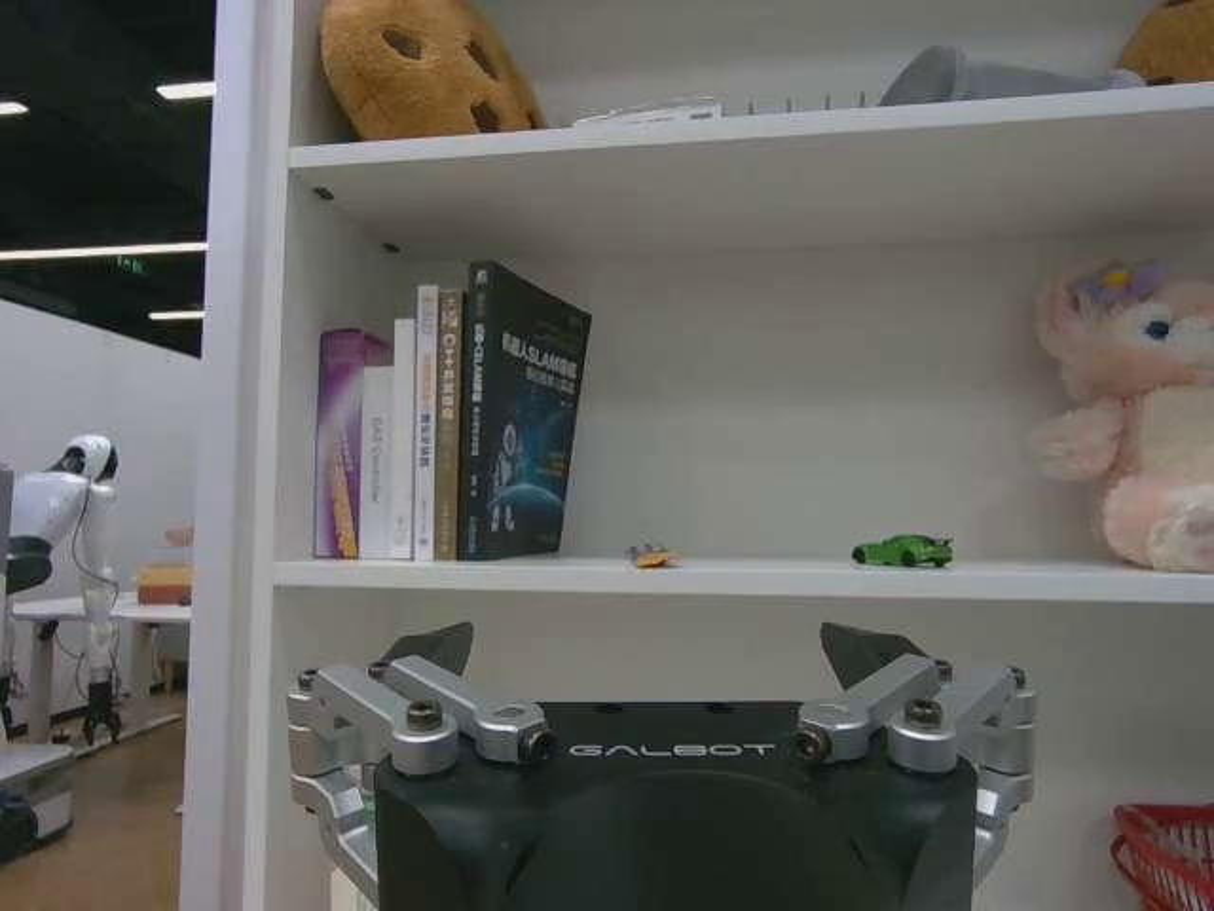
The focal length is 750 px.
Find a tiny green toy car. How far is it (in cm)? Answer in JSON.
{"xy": [903, 549], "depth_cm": 57.5}
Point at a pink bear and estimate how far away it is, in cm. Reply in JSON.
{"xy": [1131, 336], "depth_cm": 63.6}
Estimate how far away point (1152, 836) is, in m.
0.639
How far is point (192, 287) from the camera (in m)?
5.784
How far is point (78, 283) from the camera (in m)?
5.540
